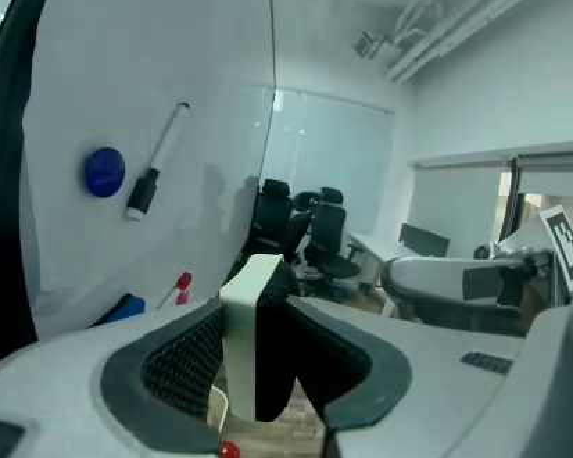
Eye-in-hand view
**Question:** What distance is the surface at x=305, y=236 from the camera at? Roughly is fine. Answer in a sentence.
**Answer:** The surface at x=305, y=236 sits 260 centimetres from the camera.

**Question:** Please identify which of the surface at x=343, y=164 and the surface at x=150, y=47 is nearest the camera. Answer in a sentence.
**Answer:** Between the surface at x=150, y=47 and the surface at x=343, y=164, the nearer to the camera turns out to be the surface at x=150, y=47.

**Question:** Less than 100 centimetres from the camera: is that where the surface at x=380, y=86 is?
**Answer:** no

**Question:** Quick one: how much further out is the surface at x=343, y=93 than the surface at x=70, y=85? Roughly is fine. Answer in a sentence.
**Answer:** How much farther the surface at x=343, y=93 is than the surface at x=70, y=85 from the camera: 237 centimetres.

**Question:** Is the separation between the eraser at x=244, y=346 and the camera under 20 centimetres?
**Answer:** yes

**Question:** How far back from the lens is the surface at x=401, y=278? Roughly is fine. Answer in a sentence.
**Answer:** As far as I can tell, the surface at x=401, y=278 is 14 centimetres from the camera.

